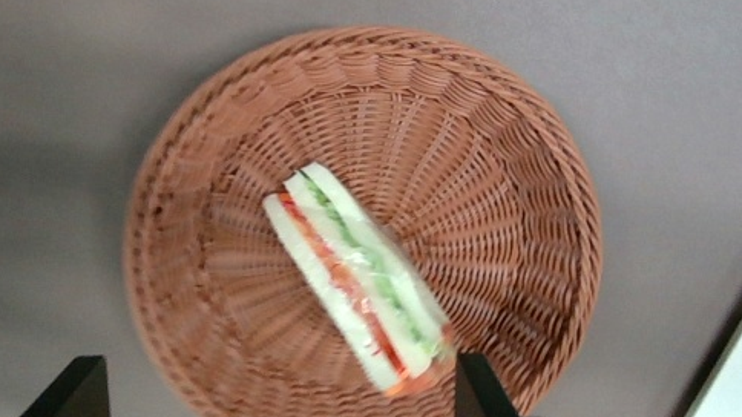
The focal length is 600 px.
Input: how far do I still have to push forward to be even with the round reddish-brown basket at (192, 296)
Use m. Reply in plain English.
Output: Ignoring sideways offset, the round reddish-brown basket at (192, 296) is ahead of the fingertips along the gripper's pointing direction by 0.224m.
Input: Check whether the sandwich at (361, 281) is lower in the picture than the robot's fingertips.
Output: No.
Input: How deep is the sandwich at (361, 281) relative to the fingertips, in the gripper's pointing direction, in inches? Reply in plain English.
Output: In the gripper's forward direction, the gap from the tips to the sandwich at (361, 281) measures 6.8in.
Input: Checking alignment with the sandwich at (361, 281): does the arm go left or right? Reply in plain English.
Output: In the photo, the sandwich at (361, 281) is found to the right of the gripper.
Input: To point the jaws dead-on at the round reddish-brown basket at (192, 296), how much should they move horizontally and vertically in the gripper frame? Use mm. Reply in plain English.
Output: The alignment correction needed for the round reddish-brown basket at (192, 296) in gripper coordinates is 96mm left and 73mm down.
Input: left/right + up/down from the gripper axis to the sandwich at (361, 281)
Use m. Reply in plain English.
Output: To line the gripper up with the sandwich at (361, 281) in its own frame, it should move 0.016m right and 0.043m down.
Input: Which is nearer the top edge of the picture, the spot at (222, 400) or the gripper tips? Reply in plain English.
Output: The gripper tips are closer to the top edge than the spot at (222, 400).
